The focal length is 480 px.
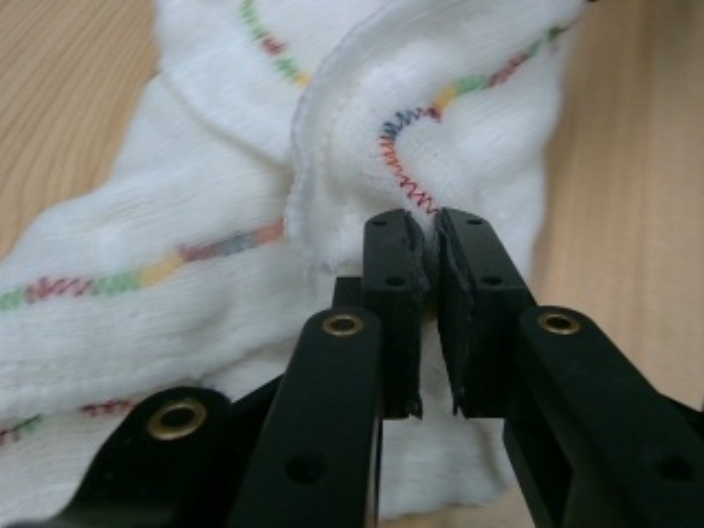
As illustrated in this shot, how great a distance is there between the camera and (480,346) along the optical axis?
0.257 ft

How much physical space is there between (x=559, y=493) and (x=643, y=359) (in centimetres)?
8.3

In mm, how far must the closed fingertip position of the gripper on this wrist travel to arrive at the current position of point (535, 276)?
48

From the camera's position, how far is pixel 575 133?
0.166 meters

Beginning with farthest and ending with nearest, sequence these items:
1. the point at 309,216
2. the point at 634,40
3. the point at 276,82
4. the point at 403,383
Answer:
the point at 634,40 → the point at 276,82 → the point at 309,216 → the point at 403,383

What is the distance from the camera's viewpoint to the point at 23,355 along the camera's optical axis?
0.096 meters

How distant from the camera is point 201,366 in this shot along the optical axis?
0.106 metres

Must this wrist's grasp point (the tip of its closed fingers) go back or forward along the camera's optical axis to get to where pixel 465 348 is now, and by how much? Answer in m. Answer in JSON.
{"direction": "back", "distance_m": 0.030}

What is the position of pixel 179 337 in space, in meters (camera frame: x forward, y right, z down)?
(0.104, -0.036, 0.016)

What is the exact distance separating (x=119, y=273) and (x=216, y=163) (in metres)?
0.036

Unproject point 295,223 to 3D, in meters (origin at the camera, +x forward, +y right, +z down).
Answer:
(0.104, -0.012, -0.009)

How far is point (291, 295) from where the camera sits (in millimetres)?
112

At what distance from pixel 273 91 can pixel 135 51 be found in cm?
9.1

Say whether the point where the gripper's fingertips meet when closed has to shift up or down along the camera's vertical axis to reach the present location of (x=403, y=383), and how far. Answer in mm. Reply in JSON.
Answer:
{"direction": "down", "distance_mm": 19}

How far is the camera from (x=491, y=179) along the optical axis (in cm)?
11.7

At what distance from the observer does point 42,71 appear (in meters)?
0.183

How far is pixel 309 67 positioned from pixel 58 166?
0.093 metres

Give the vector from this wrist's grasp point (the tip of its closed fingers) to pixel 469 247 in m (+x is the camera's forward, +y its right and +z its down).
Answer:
(-0.023, 0.003, -0.005)

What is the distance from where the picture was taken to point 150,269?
11.0cm

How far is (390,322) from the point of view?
79 millimetres

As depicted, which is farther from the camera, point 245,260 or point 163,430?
point 245,260

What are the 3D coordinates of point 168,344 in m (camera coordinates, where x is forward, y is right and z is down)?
(0.103, -0.038, 0.017)

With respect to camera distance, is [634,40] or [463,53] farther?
[634,40]

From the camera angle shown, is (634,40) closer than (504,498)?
No

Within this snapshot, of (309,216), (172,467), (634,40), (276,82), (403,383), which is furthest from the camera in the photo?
(634,40)

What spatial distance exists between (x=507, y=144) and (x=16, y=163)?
0.508ft
